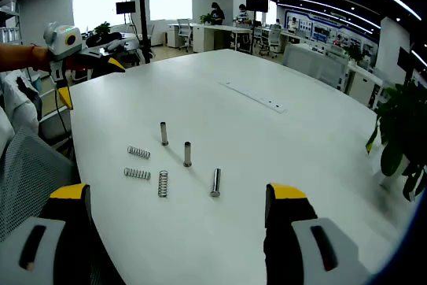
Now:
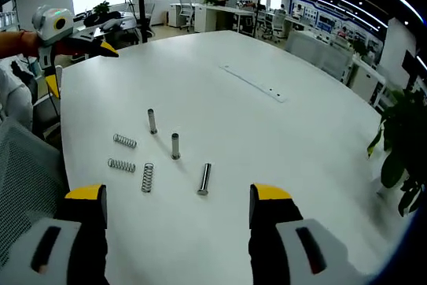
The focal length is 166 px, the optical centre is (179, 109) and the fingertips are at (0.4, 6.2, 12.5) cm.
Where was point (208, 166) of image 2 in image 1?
[217, 171]
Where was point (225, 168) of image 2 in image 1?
[233, 172]
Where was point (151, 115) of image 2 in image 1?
[163, 127]
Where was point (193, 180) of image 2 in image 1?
[205, 184]
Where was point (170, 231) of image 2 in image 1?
[187, 231]
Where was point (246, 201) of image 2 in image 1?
[262, 201]
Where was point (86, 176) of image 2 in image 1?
[104, 185]
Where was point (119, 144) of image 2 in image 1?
[134, 155]
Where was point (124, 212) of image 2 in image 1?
[141, 216]
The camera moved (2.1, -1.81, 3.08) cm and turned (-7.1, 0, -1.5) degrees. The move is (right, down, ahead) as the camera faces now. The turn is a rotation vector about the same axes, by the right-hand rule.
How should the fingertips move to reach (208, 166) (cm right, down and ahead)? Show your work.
Same point in image 1: (217, 171)
Lens distortion: too large to triangulate
Depth ≈ 27.7 cm
Right of the camera ≈ 5.1 cm
Down from the camera ≈ 10.1 cm
From the fingertips = (right, down, depth) − fingertips = (5.1, 10.1, 27.7) − (0.4, 6.2, 12.5) = (4.7, 3.9, 15.2) cm
Would the fingertips close on that exact spot? no
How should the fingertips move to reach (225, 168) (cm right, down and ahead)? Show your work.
Same point in image 1: (233, 172)
Lens distortion: too large to triangulate
Depth ≈ 27.9 cm
Right of the camera ≈ 8.4 cm
Down from the camera ≈ 10.8 cm
From the fingertips = (right, down, depth) − fingertips = (8.4, 10.8, 27.9) − (0.4, 6.2, 12.5) = (8.0, 4.6, 15.4) cm
Would the fingertips close on that exact spot? no
